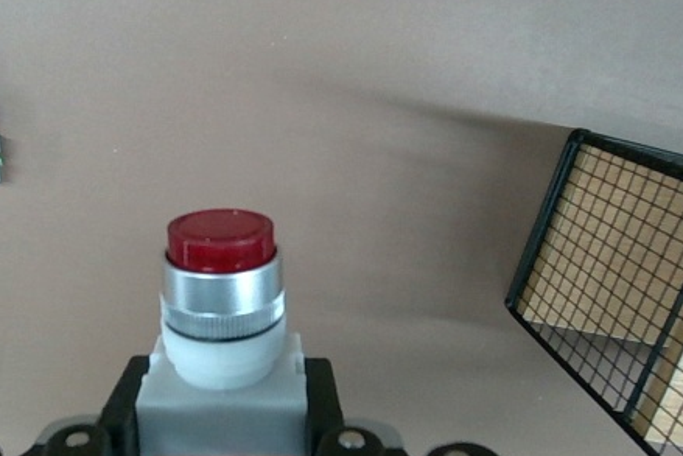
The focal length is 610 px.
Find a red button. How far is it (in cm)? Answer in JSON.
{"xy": [215, 240], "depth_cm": 12.3}
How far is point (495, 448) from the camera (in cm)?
54.9
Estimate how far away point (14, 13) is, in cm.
41.1
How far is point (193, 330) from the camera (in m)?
0.125
